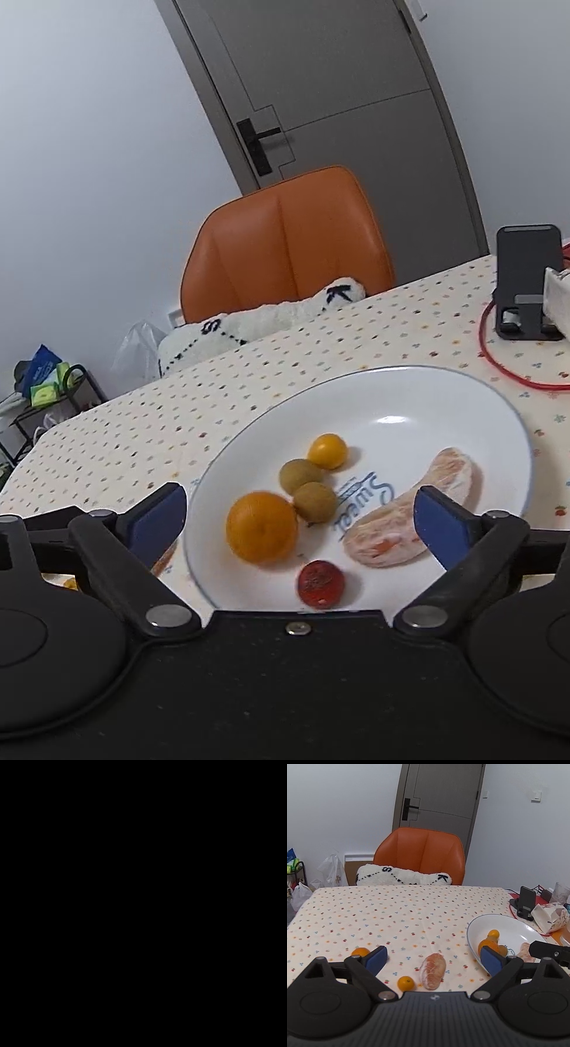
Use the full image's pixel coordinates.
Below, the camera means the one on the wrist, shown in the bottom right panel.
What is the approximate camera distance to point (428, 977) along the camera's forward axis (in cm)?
22.7

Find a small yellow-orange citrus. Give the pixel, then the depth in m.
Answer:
[405,983], 0.212 m

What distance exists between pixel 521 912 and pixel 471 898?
0.17 m

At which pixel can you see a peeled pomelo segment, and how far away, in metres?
[433, 970], 0.242 metres

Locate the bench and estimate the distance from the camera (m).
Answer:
[392, 912], 0.390 m

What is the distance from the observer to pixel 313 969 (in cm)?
7.0

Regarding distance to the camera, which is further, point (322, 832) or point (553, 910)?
point (322, 832)

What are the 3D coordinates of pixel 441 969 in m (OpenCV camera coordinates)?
(0.020, 0.106, 0.252)

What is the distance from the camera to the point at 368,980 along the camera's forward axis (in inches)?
2.72

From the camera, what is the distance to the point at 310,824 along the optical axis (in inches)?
46.57

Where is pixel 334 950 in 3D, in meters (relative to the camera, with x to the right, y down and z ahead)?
(-0.177, 0.082, 0.259)

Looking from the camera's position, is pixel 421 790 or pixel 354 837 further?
pixel 354 837

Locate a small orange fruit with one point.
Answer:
(360, 951)

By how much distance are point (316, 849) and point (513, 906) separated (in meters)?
1.82

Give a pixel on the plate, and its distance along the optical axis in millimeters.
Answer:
(507, 925), 359 millimeters

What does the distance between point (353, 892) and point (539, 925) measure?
1.878ft

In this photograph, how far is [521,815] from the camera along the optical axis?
966mm

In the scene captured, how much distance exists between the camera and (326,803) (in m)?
1.14

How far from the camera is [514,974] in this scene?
70mm

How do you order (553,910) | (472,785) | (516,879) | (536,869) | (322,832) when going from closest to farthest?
1. (553,910)
2. (536,869)
3. (516,879)
4. (322,832)
5. (472,785)

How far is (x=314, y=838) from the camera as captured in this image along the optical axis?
128.0 centimetres

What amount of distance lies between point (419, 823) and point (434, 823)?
0.16 metres
